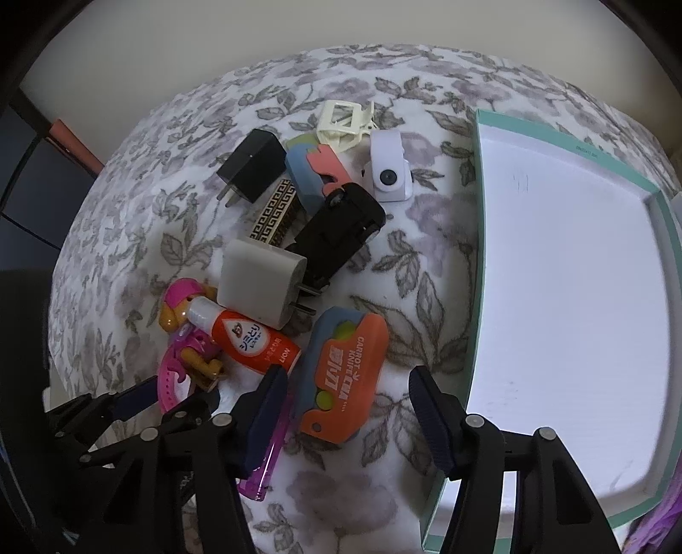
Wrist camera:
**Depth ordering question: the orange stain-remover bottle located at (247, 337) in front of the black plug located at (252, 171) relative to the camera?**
yep

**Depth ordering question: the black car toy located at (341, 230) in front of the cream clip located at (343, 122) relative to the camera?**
yep

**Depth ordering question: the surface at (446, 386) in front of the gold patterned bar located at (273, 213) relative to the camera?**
yep

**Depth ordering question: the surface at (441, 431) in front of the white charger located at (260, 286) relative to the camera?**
yep

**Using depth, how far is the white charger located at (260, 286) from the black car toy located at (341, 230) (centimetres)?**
roughly 5.2 centimetres

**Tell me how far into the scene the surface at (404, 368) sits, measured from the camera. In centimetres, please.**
roughly 13.9 centimetres

